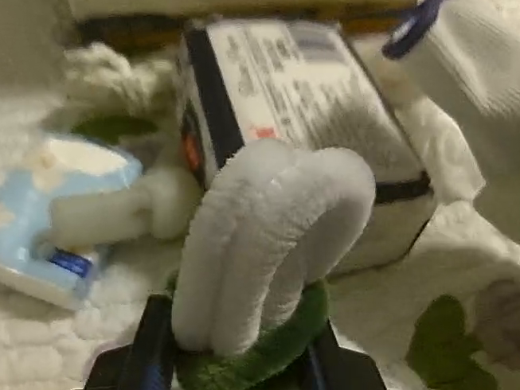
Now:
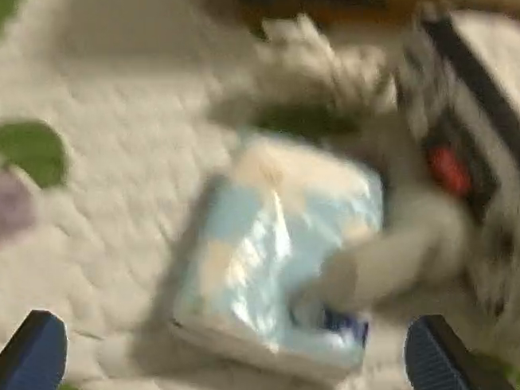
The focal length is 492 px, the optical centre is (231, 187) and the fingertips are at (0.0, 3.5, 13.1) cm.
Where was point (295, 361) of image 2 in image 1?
[31, 284]
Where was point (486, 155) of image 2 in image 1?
[201, 135]
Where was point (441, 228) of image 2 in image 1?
[152, 193]
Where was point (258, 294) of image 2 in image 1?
[8, 238]
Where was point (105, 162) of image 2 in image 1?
out of view
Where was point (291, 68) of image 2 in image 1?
[88, 83]
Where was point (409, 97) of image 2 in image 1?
[176, 96]
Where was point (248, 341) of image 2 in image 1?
[1, 268]
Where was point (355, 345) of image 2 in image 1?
[76, 276]
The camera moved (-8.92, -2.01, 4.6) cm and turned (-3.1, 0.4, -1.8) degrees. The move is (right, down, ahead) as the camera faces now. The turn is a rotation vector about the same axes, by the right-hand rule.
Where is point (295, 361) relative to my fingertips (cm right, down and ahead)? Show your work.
Match in image 1: (31, 284)
Lens distortion: too large to triangulate
Depth by eye ≈ 11.8 cm
Right of the camera ≈ 1.6 cm
Down from the camera ≈ 4.4 cm
From the fingertips = (right, down, depth) - fingertips = (1.6, 4.4, 11.8) - (0.0, 3.5, 13.1) = (1.6, 0.9, -1.3) cm
Between the fingers? yes
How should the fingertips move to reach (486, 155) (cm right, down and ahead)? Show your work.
Match in image 1: (201, 135)
Lens distortion: too large to triangulate
Depth by eye ≈ 13.2 cm
Right of the camera ≈ 7.6 cm
Down from the camera ≈ -0.9 cm
From the fingertips = (right, down, depth) - fingertips = (7.6, -0.9, 13.2) - (0.0, 3.5, 13.1) = (7.6, -4.4, 0.1) cm
Between the fingers? no
